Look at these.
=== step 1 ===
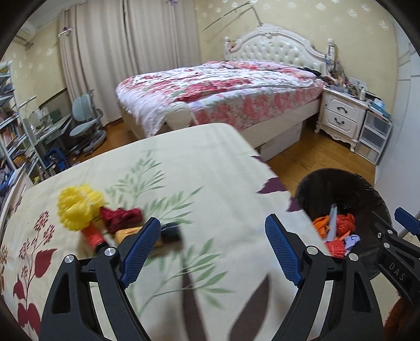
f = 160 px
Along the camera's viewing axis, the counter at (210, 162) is 10.0 inches out.
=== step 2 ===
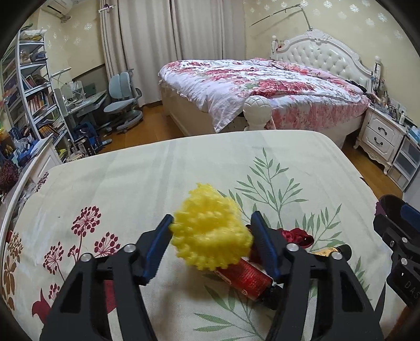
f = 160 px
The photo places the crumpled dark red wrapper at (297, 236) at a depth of 4.7 inches.
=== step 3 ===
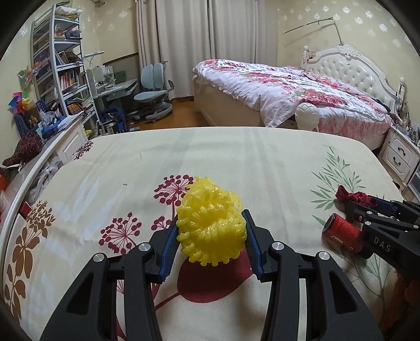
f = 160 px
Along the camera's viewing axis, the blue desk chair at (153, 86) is 77.9 inches out.
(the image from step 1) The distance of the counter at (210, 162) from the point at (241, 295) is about 7.5 inches.
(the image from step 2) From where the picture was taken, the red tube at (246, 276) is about 4.0 inches away.
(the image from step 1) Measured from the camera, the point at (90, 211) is 5.6 inches away.
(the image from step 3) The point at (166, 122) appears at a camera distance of 75.9 inches.
